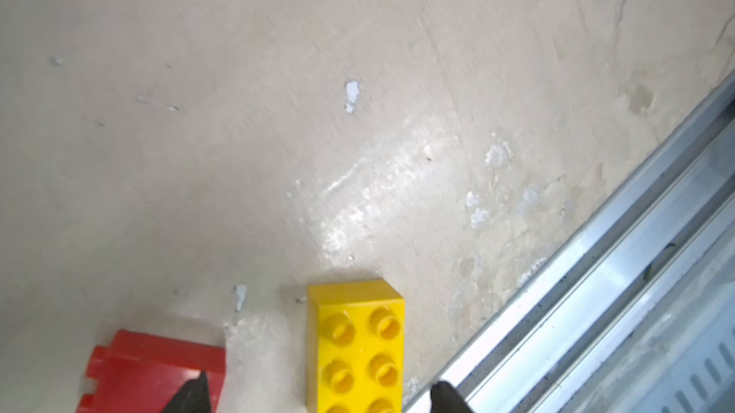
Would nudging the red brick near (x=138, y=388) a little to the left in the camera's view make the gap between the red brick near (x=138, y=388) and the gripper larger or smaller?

Larger

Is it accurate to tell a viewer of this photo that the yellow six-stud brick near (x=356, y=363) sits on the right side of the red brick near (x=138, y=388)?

Yes

